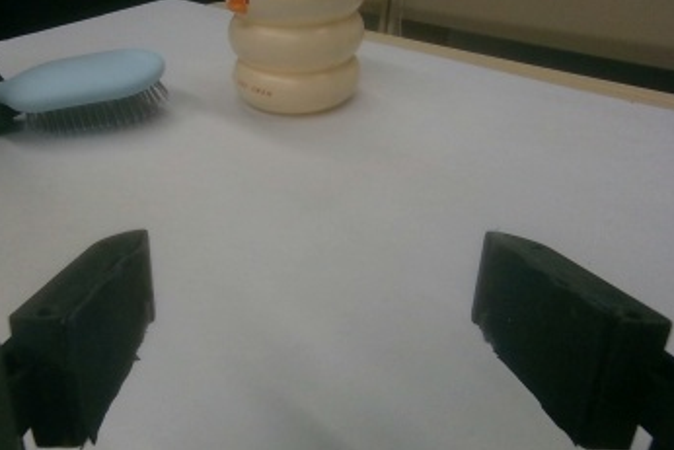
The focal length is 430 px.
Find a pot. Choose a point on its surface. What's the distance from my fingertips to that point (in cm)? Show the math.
Where the fingertips would meet: at (309, 248), depth ~ 11.2 cm
Pot: at (297, 49), depth ~ 29.4 cm
Forward = object depth - fingertip depth = 29.4 - 11.2 = 18.2 cm
Right of the fingertips ~ 0.6 cm
Down from the fingertips ~ -12.7 cm
Total distance = sqrt(forward**2 + right**2 + down**2) = sqrt(18.2**2 + 0.6**2 + (-12.7)**2) = 22.2 cm
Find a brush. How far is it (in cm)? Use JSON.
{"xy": [88, 76], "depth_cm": 30.5}
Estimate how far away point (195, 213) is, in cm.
24.5
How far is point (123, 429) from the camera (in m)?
0.153
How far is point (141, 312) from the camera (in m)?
0.086
